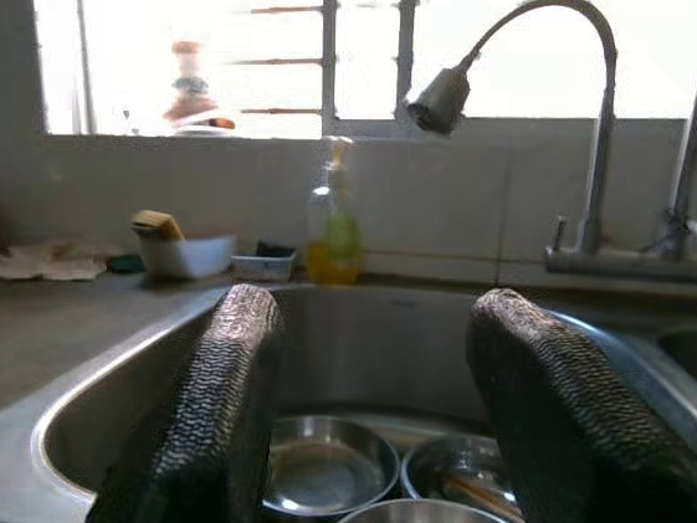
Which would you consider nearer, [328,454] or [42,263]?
[328,454]

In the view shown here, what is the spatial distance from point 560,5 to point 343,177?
29.7cm

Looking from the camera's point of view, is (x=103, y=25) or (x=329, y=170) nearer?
(x=329, y=170)

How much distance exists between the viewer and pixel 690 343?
0.549 meters

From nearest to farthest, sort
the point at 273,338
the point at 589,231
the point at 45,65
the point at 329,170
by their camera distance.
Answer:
the point at 273,338 → the point at 589,231 → the point at 329,170 → the point at 45,65

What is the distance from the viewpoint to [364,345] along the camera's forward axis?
667 mm

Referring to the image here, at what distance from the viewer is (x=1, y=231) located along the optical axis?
0.850m

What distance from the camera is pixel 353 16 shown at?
2.452 feet

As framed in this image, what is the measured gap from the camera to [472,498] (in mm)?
526

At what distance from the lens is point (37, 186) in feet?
2.693

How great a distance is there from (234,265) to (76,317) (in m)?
0.211

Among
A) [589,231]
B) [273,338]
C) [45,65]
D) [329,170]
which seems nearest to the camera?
[273,338]

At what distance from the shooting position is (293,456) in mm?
605

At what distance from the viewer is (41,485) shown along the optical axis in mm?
245

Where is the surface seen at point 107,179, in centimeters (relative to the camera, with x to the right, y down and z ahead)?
(-38.5, -13.1, 79.1)

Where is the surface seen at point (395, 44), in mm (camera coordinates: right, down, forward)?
(67, -311, 725)

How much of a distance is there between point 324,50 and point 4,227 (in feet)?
2.041

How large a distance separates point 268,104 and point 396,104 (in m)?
0.246

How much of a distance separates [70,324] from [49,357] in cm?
8.4

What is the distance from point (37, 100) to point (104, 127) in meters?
0.116

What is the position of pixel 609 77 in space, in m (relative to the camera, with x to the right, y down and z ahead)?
(0.266, -0.188, 0.525)

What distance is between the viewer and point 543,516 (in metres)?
0.073
